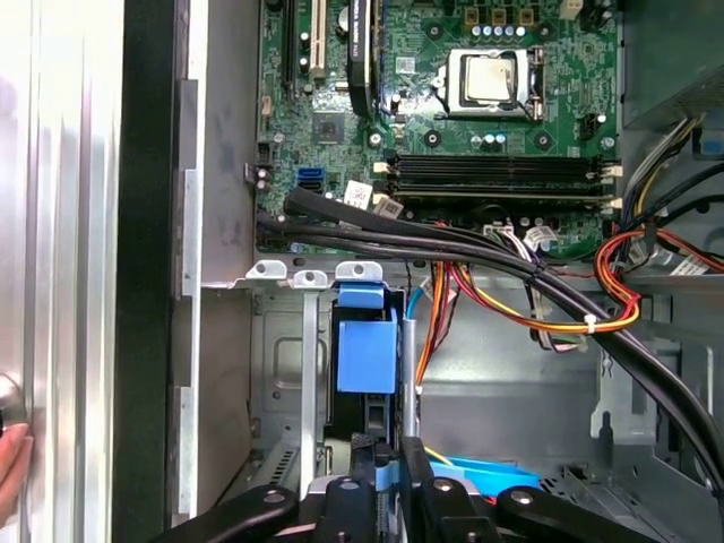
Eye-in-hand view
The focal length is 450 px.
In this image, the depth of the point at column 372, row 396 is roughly 0.167 m.
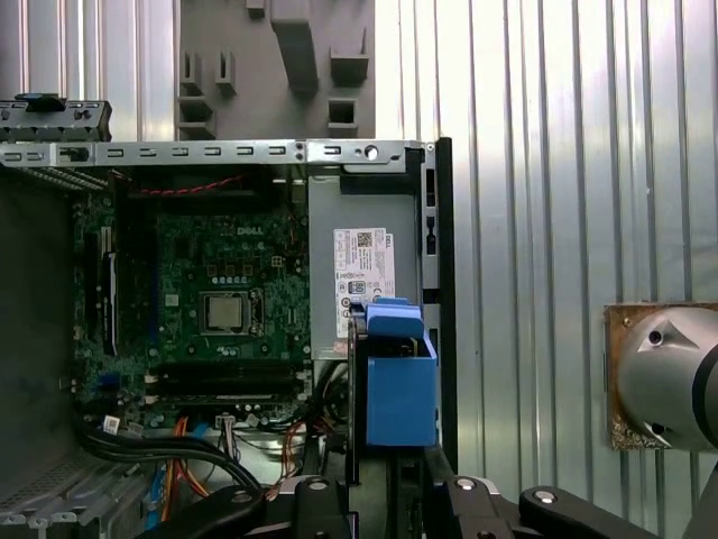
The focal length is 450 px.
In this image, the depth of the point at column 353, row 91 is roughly 0.474 m.
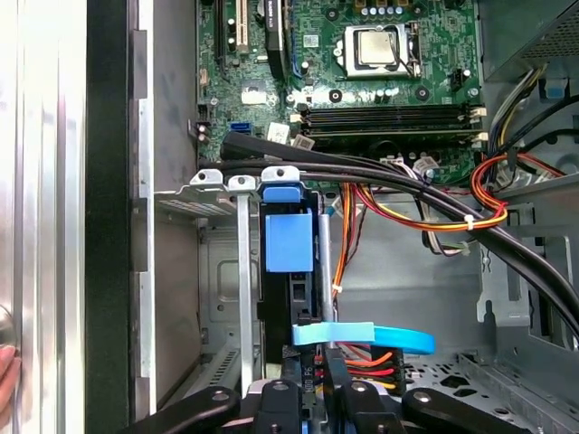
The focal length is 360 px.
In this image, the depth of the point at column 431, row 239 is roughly 0.256 m.
